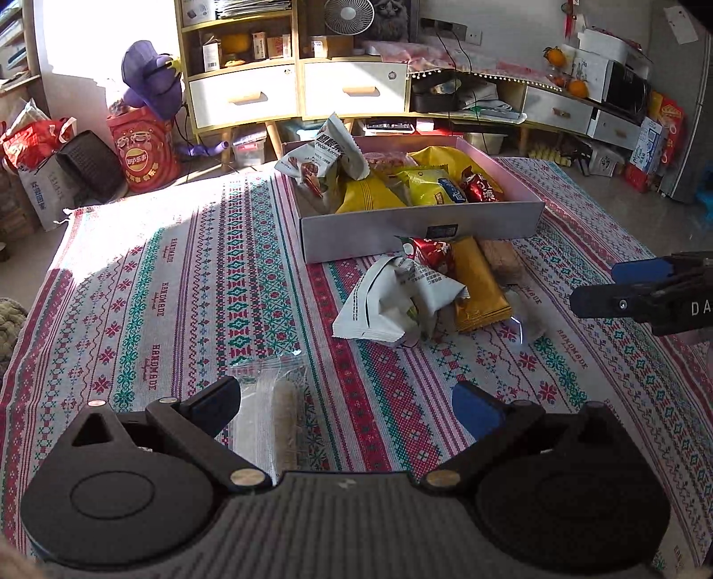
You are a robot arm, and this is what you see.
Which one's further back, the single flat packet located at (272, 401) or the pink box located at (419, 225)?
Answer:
The pink box
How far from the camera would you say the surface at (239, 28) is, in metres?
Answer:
0.806 metres
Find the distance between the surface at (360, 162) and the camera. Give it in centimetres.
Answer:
28.0 centimetres
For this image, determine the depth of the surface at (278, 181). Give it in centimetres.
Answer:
38.5 centimetres
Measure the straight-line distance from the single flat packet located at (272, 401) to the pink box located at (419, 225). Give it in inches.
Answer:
7.1 inches
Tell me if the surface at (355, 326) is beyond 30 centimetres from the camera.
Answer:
Nope
